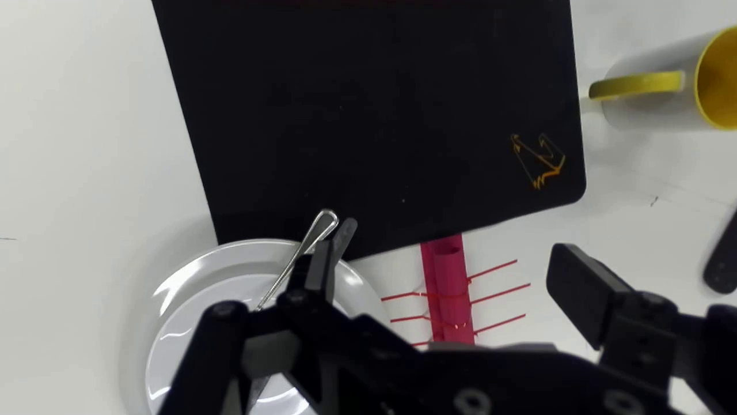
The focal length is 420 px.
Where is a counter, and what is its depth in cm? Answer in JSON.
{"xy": [87, 144], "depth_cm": 33.5}
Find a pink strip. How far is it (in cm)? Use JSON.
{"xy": [452, 276], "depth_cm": 38.2}
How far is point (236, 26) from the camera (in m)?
0.340
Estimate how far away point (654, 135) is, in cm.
42.5
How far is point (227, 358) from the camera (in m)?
0.091
